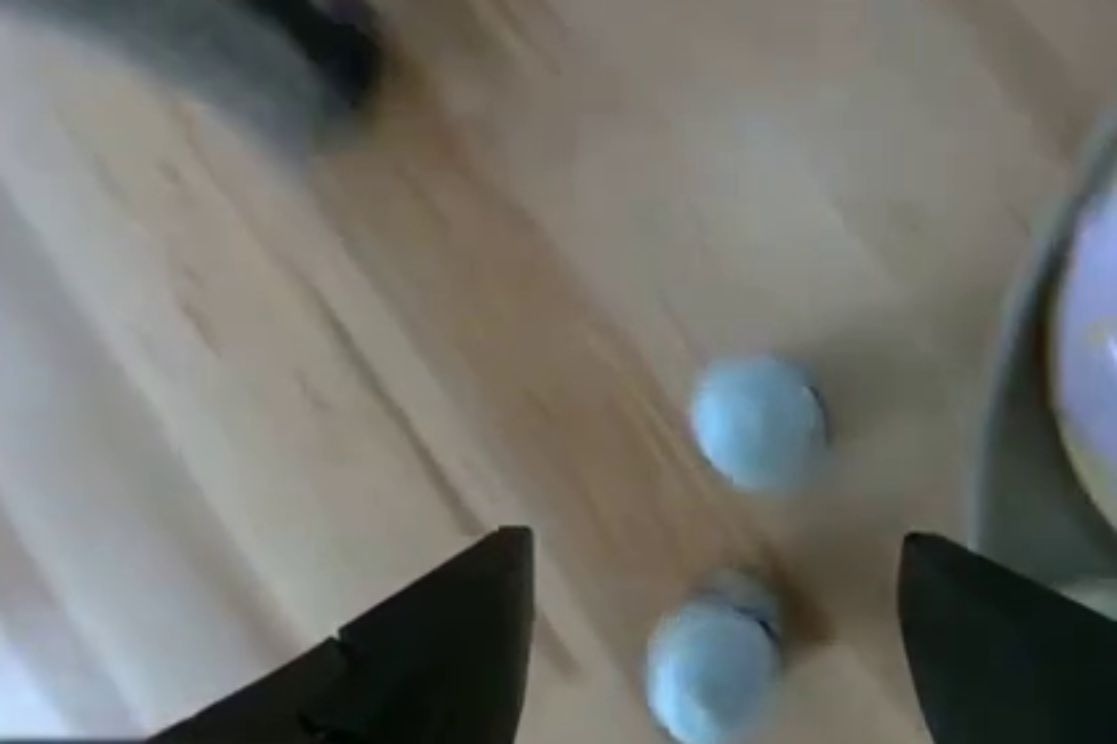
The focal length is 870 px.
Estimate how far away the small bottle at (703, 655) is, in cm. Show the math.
Actual size ~ 1.9 cm
Edges: (654, 639), (778, 680)
Size in pixels = sqrt((778 - 654)**2 + (680 - 639)**2) = 131 px
Depth = focal length * actual size / size in pixels = 870 * 1.9 / 131 = 12.6 cm
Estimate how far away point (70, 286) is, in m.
0.19
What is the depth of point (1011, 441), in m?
0.13
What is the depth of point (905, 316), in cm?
15.1
